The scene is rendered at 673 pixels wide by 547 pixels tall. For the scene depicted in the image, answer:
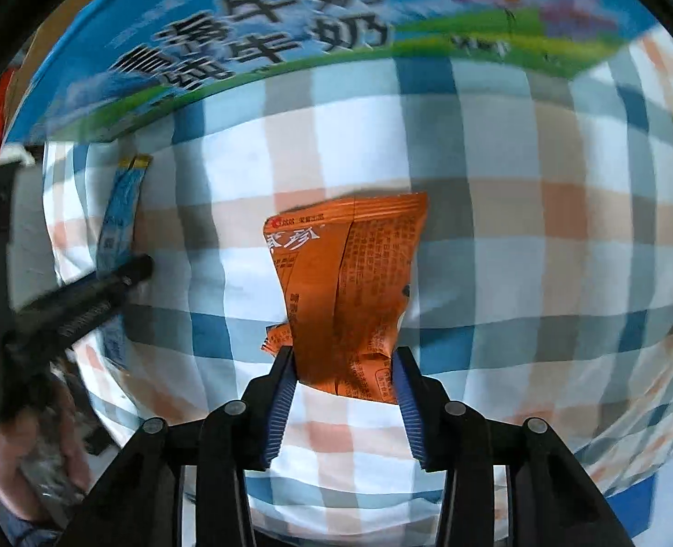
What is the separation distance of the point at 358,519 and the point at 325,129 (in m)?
0.292

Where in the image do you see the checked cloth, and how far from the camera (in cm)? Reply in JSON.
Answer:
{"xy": [530, 291], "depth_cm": 12.0}

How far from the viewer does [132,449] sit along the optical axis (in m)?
0.050

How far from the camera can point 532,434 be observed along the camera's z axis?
5.4cm

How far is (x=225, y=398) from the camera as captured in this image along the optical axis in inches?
7.00

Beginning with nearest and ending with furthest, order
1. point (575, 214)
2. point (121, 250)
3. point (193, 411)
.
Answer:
1. point (575, 214)
2. point (121, 250)
3. point (193, 411)

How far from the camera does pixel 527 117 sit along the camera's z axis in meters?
0.101

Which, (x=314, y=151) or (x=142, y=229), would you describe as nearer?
(x=314, y=151)

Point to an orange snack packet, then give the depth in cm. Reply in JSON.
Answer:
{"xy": [346, 282], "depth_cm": 11.3}

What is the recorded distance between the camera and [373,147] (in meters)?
0.124

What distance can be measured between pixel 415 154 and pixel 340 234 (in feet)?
0.173

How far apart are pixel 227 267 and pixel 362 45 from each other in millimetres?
141

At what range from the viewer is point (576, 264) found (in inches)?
4.34

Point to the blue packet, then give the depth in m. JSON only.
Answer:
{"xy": [121, 208], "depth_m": 0.162}

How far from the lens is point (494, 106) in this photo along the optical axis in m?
0.105

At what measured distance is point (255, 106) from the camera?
0.436 feet

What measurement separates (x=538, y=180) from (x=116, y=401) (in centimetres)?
43.5

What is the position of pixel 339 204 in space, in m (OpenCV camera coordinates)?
(0.001, -0.031, 0.125)

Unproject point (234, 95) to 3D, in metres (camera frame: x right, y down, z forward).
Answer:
(-0.060, -0.104, 0.134)

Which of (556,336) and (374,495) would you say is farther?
(374,495)
